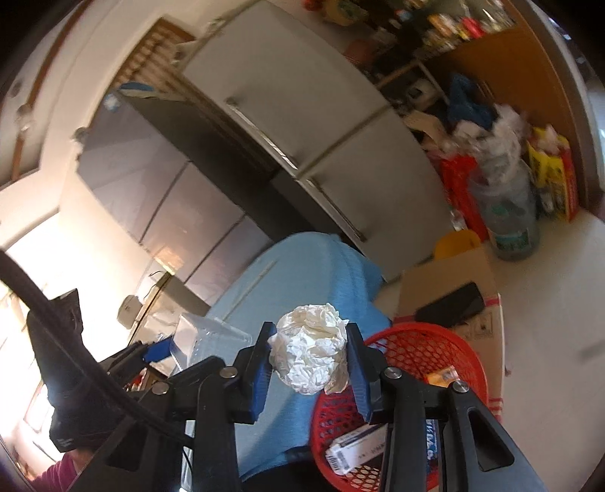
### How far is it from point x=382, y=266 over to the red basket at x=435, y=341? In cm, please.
The distance is about 85.4 cm.

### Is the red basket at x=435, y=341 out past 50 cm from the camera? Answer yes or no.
no

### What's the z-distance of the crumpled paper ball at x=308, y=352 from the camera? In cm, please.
Approximately 10.0 cm.

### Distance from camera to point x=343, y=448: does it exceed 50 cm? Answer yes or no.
no

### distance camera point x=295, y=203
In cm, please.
I'd say 159.7 cm.

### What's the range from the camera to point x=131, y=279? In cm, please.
That's 198.0 cm.

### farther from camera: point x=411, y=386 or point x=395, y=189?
Probably point x=395, y=189.

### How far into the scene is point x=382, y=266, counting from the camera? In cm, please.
109.3 cm, roughly.

